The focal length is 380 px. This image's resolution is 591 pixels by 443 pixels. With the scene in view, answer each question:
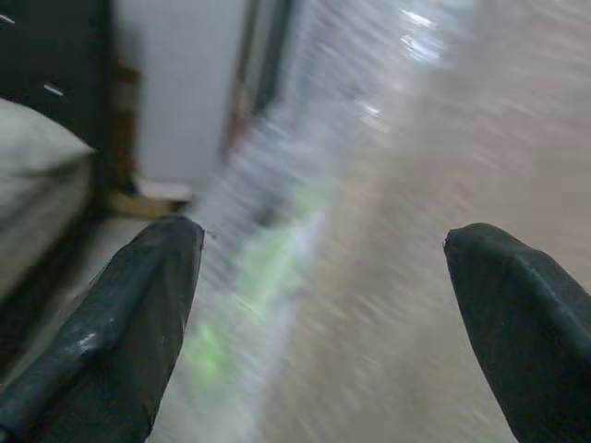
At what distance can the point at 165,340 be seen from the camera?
7.2cm

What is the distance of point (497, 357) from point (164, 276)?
0.071 meters

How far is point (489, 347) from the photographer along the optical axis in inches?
3.21

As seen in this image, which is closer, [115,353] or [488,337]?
[115,353]

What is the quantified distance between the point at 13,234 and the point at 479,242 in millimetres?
1063

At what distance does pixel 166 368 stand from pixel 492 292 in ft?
0.226

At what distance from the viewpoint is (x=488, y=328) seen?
82 mm

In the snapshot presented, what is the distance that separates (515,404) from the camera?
0.241ft

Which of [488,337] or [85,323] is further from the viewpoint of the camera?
[488,337]

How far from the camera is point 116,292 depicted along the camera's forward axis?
0.203ft

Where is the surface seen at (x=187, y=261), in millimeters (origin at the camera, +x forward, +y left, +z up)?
(85, 25, -10)

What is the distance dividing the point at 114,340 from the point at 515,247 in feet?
0.249

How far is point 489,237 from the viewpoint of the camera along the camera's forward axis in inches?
3.27

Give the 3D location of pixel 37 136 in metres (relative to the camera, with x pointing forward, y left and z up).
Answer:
(0.913, 0.642, 0.199)

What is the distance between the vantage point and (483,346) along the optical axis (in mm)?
84

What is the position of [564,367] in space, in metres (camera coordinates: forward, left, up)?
(0.060, -0.043, -0.025)

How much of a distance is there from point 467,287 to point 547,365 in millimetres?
27

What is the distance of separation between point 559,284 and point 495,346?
0.021 m

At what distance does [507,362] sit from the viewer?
7.5 cm

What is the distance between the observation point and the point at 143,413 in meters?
0.061
